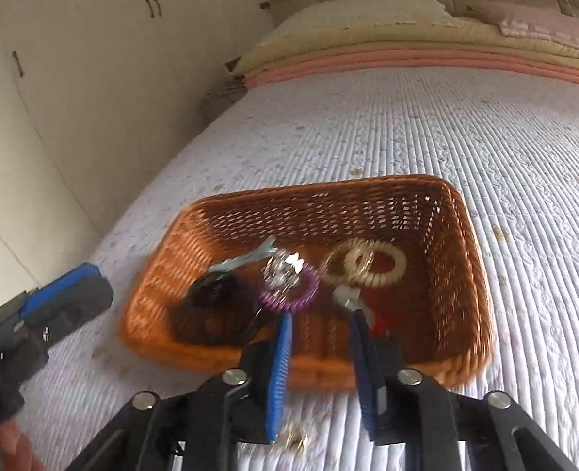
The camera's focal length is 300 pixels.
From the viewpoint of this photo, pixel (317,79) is thirty-five inches away.
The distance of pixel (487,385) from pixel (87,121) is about fifty-six inches.
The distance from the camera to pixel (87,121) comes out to thirty-nine inches.
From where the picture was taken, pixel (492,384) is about six inches away.
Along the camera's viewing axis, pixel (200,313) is ten inches out.
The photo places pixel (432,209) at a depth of ten inches.
